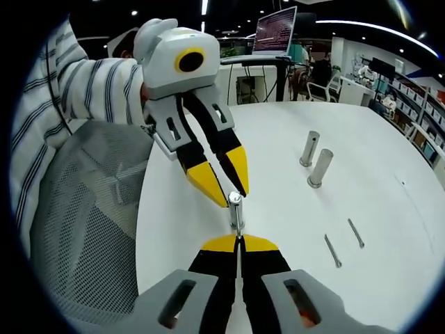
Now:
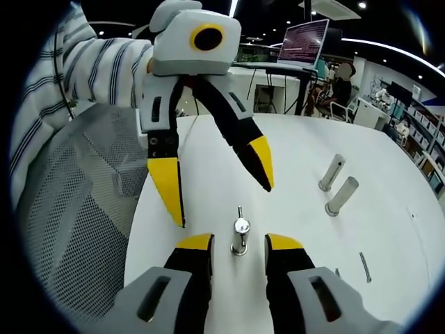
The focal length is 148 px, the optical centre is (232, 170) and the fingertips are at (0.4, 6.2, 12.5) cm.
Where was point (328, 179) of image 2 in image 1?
[307, 154]
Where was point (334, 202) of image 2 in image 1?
[315, 175]
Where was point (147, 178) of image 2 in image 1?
[143, 184]
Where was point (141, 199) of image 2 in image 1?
[140, 204]
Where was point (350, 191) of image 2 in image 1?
[327, 161]
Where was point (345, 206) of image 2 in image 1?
[326, 176]
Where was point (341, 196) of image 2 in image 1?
[319, 168]
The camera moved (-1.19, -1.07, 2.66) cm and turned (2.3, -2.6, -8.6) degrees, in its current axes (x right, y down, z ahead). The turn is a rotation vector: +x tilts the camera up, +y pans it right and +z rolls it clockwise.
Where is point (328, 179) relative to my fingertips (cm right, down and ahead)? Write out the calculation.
In image 1: (307, 154)
Lens distortion: too large to triangulate
Estimated depth ~ 20.1 cm
Right of the camera ~ 15.4 cm
Down from the camera ~ 1.4 cm
From the fingertips = (right, down, depth) - fingertips = (15.4, 1.4, 20.1) - (0.4, 6.2, 12.5) = (15.0, -4.8, 7.6) cm
If I closed now, would that point be between the fingertips? no
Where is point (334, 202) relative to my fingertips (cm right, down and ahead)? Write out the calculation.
In image 1: (315, 175)
Lens distortion: too large to triangulate
Estimated depth ~ 16.9 cm
Right of the camera ~ 14.4 cm
Down from the camera ~ 4.5 cm
From the fingertips = (right, down, depth) - fingertips = (14.4, 4.5, 16.9) - (0.4, 6.2, 12.5) = (14.0, -1.7, 4.4) cm
If I closed now, would that point be between the fingertips? no
